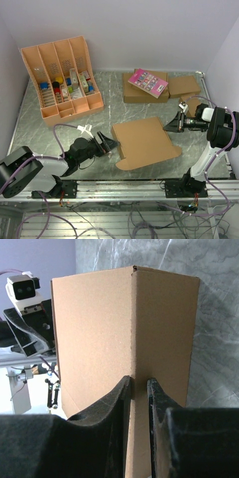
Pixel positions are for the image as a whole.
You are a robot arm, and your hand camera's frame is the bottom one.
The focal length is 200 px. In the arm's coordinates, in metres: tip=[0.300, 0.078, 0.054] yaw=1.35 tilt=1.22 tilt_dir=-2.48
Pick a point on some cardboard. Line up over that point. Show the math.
Cardboard: at (100, 324)
Going straight down, the gripper lands at: (166, 375)
Error right in the image ≈ -0.052 m
Error up in the image ≈ 0.039 m
Image right, in the arm's axes = (cos(yaw), sin(yaw)) = (cos(1.35), sin(1.35)) = (0.219, 0.976)
Image up, in the arm's axes = (-sin(yaw), cos(yaw)) = (-0.976, 0.219)
Move = error right * image right + error up * image up = -0.052 * (0.219, 0.976) + 0.039 * (-0.976, 0.219) = (-0.049, -0.042) m
Goal = tip + move = (0.300, 0.078) + (-0.049, -0.042) = (0.251, 0.036) m
Length of the move = sqrt((-0.049)^2 + (-0.042)^2) = 0.065 m
Lined up to begin with (within 0.02 m)? 0.065 >= 0.02, so no
